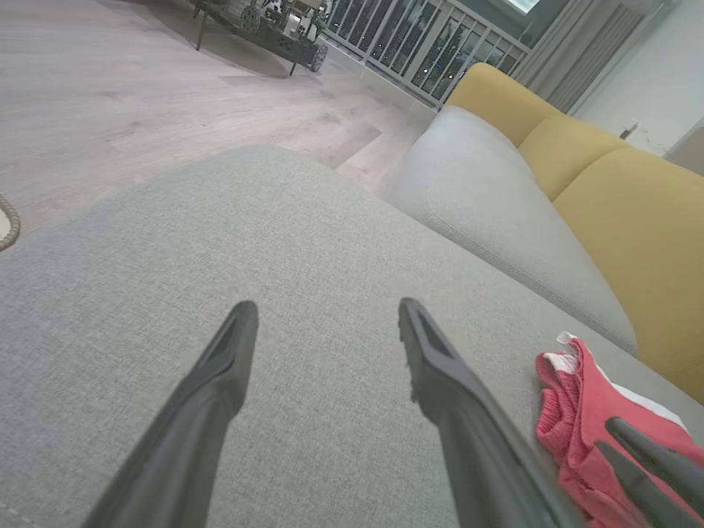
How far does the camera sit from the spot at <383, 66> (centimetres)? 383.7 cm
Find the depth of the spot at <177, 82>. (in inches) 55.2 in
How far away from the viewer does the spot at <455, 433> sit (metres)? 0.070 m
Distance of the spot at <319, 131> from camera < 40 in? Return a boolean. false
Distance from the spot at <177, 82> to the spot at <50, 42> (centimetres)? 42.6 cm
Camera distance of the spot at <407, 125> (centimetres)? 312.8 cm
